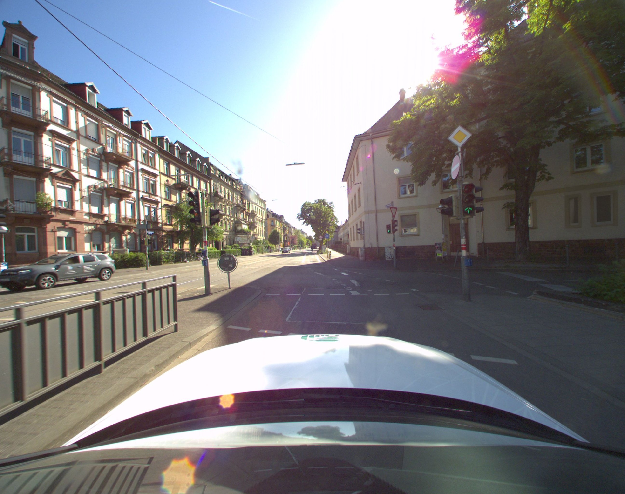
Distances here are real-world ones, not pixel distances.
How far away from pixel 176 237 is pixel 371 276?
114ft

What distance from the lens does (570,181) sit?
1368 centimetres

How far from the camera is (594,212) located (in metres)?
13.5

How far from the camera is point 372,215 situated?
19497mm

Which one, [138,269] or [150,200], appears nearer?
[138,269]

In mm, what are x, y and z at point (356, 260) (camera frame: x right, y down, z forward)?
(3594, 1300, 21058)

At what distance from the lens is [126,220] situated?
86.7ft

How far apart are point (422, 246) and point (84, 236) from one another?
99.6 ft

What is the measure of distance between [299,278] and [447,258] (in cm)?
1021

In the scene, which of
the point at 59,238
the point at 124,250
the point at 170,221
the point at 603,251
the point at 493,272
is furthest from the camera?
the point at 170,221

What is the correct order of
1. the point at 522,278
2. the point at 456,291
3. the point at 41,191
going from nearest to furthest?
the point at 456,291 → the point at 522,278 → the point at 41,191

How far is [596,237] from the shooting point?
43.0ft

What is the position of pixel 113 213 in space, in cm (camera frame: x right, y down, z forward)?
(-2212, -346, 2545)

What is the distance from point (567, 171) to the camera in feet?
45.0

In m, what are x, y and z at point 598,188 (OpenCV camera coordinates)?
(15.67, -3.14, 13.03)

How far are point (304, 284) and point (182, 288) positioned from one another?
496cm

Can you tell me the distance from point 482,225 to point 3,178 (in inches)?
1365

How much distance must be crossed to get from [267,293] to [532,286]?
832 cm

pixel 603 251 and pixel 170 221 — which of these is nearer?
pixel 603 251

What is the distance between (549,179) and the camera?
14.2m

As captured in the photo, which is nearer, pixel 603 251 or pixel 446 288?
pixel 446 288

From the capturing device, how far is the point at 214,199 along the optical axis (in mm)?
48404

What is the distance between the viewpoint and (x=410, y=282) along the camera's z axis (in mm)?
9121
